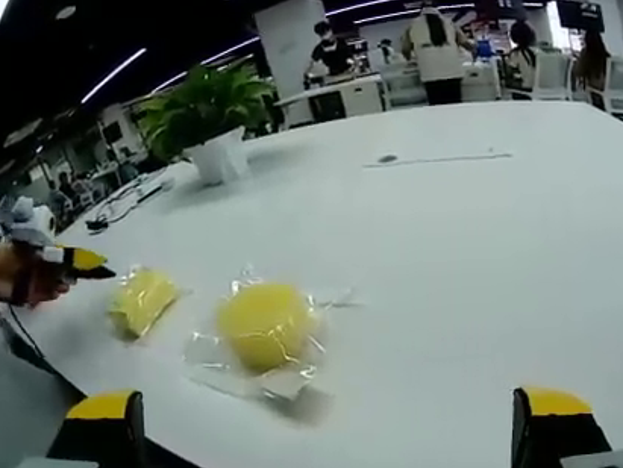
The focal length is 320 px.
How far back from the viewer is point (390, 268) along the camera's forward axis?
32.8 cm

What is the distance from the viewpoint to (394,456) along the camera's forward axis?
0.159 metres

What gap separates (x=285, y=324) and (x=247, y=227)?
31.1 cm

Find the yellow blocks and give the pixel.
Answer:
[266,324]

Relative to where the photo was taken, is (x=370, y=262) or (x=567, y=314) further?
(x=370, y=262)

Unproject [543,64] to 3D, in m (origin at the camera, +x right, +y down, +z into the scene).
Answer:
(1.701, -1.323, 1.670)

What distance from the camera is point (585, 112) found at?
2.082ft

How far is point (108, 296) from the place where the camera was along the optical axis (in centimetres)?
48.5

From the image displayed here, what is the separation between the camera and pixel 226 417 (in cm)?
22.2

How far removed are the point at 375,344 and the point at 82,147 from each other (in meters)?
6.432

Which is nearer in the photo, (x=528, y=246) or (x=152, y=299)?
(x=528, y=246)

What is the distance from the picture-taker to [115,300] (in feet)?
1.207

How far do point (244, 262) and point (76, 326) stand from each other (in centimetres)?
34.1

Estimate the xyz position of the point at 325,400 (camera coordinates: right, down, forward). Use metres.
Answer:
(0.009, 0.124, 0.214)

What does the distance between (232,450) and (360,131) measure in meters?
0.899

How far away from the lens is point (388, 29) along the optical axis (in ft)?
16.372

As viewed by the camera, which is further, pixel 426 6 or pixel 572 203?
pixel 426 6

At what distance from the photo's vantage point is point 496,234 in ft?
1.043
